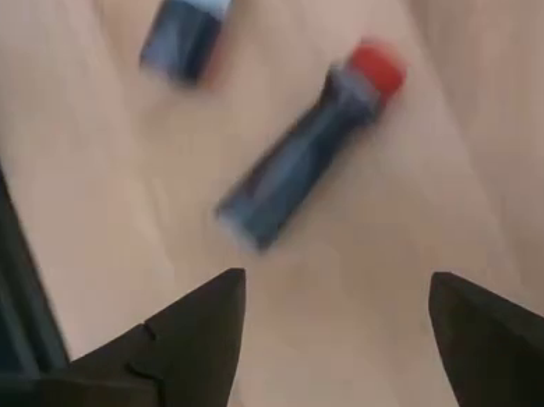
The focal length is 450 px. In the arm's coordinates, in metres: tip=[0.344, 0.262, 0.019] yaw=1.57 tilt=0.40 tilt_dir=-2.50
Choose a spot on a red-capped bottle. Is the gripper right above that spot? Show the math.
Red-capped bottle: at (307, 149)
Where the gripper would land: (363, 265)
Gap right in the image ≈ -0.015 m
Gap up in the image ≈ 0.034 m
Image right, in the arm's axes = (cos(yaw), sin(yaw)) = (cos(1.57), sin(1.57)) = (0.001, 1.000)
Image up, in the arm's axes = (-sin(yaw), cos(yaw)) = (-1.000, 0.001)
Move = gap right × image right + gap up × image up = -0.015 × (0.001, 1.000) + 0.034 × (-1.000, 0.001) = (-0.034, -0.015) m
Goal = tip + move = (0.344, 0.262) + (-0.034, -0.015) = (0.310, 0.247) m
Distance to move = √((-0.034)² + (-0.015)²) = 0.037 m
Lined up (within 0.02 m)? 0.037 ≥ 0.02, so no
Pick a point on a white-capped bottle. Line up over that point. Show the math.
White-capped bottle: at (187, 18)
Where the gripper would land: (363, 265)
Gap right in the image ≈ -0.049 m
Gap up in the image ≈ 0.072 m
Image right, in the arm's axes = (cos(yaw), sin(yaw)) = (cos(1.57), sin(1.57)) = (0.001, 1.000)
Image up, in the arm's axes = (-sin(yaw), cos(yaw)) = (-1.000, 0.001)
Move = gap right × image right + gap up × image up = -0.049 × (0.001, 1.000) + 0.072 × (-1.000, 0.001) = (-0.072, -0.049) m
Goal = tip + move = (0.344, 0.262) + (-0.072, -0.049) = (0.272, 0.213) m
Distance to move = √((-0.072)² + (-0.049)²) = 0.087 m
Already lined up (within 0.02 m)? 0.087 ≥ 0.02, so no
